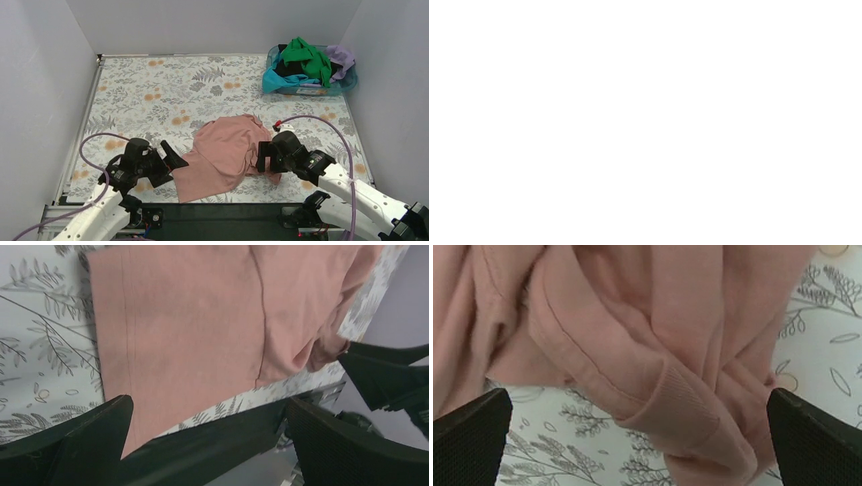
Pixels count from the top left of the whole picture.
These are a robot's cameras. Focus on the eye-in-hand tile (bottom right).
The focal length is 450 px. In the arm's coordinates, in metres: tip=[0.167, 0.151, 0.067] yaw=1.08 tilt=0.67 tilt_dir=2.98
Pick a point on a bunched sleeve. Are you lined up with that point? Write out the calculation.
Bunched sleeve: pixel (698, 417)
Where the gripper would land if lowered straight down: (640, 396)
Gap right in the image ≈ 0.019 m
Gap up in the image ≈ -0.004 m
Image right, in the arm's axes = (cos(yaw), sin(yaw)) = (cos(1.08), sin(1.08)) = (0.471, 0.882)
Image up, in the arm's axes = (-sin(yaw), cos(yaw)) = (-0.882, 0.471)
Move = gap right × image right + gap up × image up = 0.019 × (0.471, 0.882) + (-0.004) × (-0.882, 0.471) = (0.012, 0.015) m
Goal = tip + move = (0.167, 0.151) + (0.012, 0.015) = (0.179, 0.166) m
Distance to move = √(0.012² + 0.015²) = 0.019 m
Lined up (within 0.02 m)? 0.019 < 0.02, so yes
